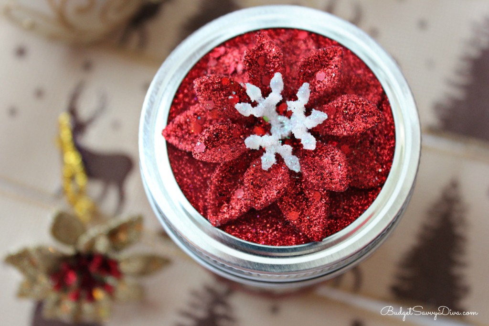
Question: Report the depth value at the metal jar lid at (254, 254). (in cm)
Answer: Somewhere near 18.5 cm.

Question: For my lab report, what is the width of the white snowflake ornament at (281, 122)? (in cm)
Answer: Around 2.3 cm, I'd say.

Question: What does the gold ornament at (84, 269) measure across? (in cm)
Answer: Something like 5.0 cm.

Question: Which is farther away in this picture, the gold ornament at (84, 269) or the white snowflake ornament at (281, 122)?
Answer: It's the gold ornament.

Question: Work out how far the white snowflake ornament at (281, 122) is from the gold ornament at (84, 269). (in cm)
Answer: roughly 9.9 cm

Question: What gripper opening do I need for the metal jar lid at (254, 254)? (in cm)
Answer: Probably around 7.4 cm.

